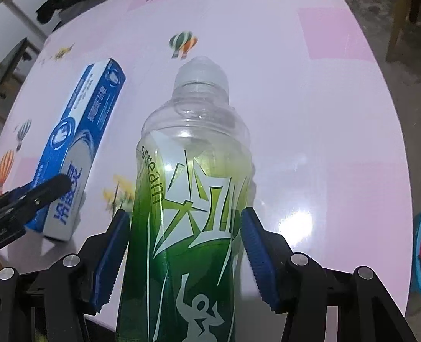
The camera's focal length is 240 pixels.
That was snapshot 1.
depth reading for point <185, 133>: 11 centimetres
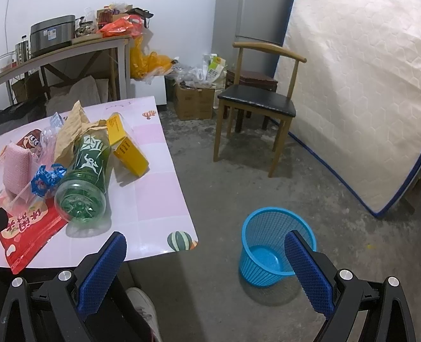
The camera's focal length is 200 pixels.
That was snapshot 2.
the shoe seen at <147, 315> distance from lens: 43 centimetres
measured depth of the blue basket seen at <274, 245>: 71 centimetres
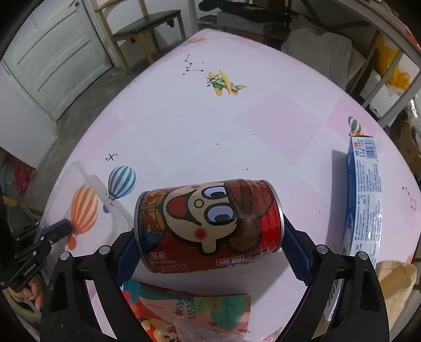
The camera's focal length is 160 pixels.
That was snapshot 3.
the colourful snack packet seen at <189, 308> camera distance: 11 centimetres
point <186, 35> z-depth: 89 centimetres
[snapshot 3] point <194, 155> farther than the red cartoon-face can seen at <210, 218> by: 10 centimetres
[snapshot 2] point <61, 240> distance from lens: 20 centimetres
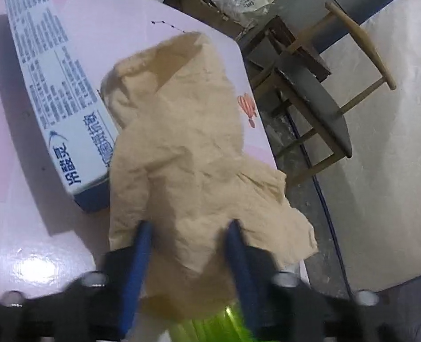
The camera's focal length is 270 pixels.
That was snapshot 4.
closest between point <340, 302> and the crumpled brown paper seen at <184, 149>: point <340, 302>
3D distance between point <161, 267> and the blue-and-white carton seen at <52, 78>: 11 centimetres
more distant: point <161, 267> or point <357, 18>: point <357, 18>
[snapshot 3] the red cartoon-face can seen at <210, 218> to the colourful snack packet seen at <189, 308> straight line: 11 centimetres
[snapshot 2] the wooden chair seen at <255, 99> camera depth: 95 centimetres
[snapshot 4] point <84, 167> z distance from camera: 11 centimetres
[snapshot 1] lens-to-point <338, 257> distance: 13 centimetres
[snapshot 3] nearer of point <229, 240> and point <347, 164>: point <229, 240>
